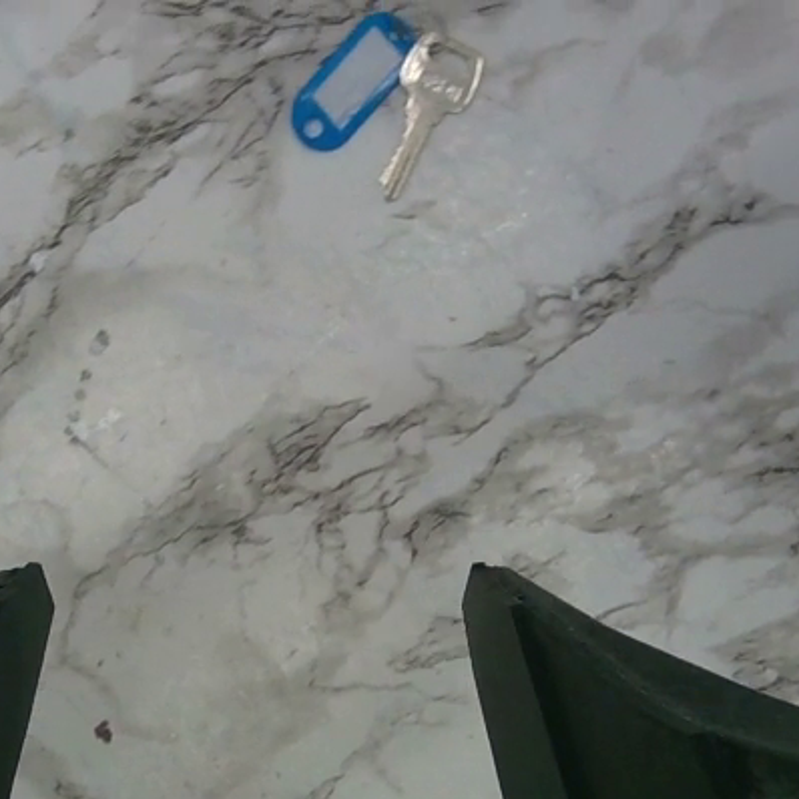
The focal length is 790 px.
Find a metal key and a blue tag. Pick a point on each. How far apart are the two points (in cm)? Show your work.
Metal key: at (434, 95), depth ≈ 25.8 cm
Blue tag: at (354, 81), depth ≈ 25.9 cm
Gap in the image plane ≈ 2.7 cm
Depth gap = 25.9 − 25.8 = 0.1 cm
Straight-line distance = √(gap in the image plane² + depth gap²) = √(2.7² + 0.1²) = 2.7 cm
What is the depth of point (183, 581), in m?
0.304
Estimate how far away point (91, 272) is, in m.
0.285
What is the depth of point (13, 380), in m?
0.298
